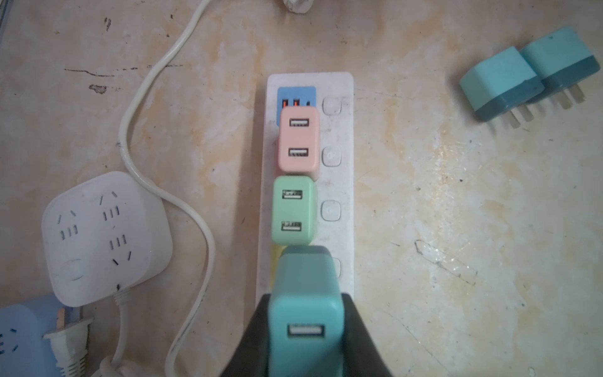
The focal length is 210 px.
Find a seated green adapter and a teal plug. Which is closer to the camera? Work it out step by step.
Seated green adapter: pixel (294, 210), depth ~ 12.8 cm
Teal plug: pixel (305, 313), depth ~ 6.9 cm
Compare the depths: 6.9 < 12.8
Closer: teal plug
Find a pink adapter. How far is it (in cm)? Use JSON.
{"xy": [298, 140], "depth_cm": 13.2}
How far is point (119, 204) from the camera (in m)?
0.187
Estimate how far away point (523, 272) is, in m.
0.181
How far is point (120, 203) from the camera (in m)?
0.187
